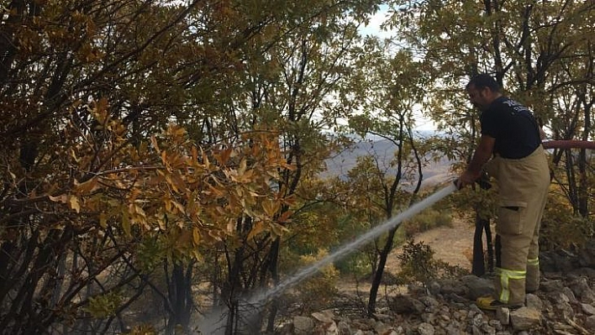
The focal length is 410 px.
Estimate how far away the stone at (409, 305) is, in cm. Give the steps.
Edge pixels: (390, 304), (424, 304)
Physical size ≈ 33.7 cm
Size in the image = 424 − 390 = 34 px
Depth = focal length × physical size / size in the image = 410 × 33.7 / 34 = 406.4 cm
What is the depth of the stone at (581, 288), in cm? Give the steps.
Edge pixels: (576, 277), (591, 298)
Physical size ≈ 26.1 cm
Size in the image = √((591 − 576)² + (298 − 277)²) = 26 px
Depth = focal length × physical size / size in the image = 410 × 26.1 / 26 = 411.6 cm
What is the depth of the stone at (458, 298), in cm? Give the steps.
Edge pixels: (445, 295), (468, 301)
Physical size ≈ 24.4 cm
Size in the image = √((468 − 445)² + (301 − 295)²) = 24 px
Depth = focal length × physical size / size in the image = 410 × 24.4 / 24 = 416.8 cm
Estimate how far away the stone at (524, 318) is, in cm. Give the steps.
Edge pixels: (510, 318), (541, 318)
Physical size ≈ 26.4 cm
Size in the image = 541 − 510 = 31 px
Depth = focal length × physical size / size in the image = 410 × 26.4 / 31 = 349.2 cm
